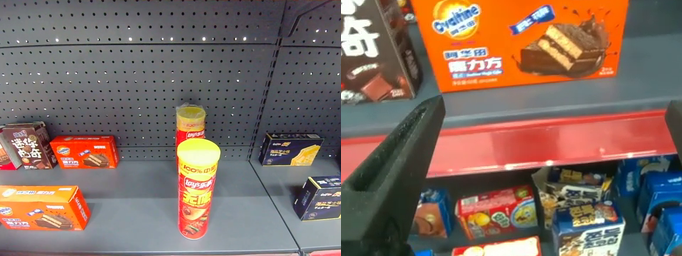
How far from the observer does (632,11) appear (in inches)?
15.68

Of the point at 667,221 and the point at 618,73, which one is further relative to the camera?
the point at 667,221

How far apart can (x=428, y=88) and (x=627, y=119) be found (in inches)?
7.70

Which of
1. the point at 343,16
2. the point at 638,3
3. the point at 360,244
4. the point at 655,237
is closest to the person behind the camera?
the point at 360,244

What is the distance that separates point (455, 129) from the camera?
0.790ft

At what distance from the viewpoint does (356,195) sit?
0.256 feet

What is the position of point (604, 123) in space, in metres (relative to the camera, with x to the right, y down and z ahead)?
(0.077, -0.004, 0.230)

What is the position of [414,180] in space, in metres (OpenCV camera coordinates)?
(-0.032, 0.018, 0.097)

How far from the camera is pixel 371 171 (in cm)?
8.7

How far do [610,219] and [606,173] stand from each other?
98mm

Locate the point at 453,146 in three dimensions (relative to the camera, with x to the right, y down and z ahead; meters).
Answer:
(-0.048, 0.015, 0.243)

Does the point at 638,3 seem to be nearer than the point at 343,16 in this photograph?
No

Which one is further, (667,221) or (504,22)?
(667,221)

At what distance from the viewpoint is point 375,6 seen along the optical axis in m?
0.23

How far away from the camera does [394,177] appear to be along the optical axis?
8.4 cm

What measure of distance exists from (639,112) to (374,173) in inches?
8.18

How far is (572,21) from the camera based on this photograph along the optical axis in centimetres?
23.4

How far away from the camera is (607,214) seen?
1.497ft

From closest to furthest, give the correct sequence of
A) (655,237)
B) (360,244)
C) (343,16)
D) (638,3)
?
(360,244)
(343,16)
(638,3)
(655,237)

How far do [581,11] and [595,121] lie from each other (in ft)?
0.30

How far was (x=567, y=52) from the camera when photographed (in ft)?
0.83

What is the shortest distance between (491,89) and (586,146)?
106 mm

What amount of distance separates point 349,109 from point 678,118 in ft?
0.92
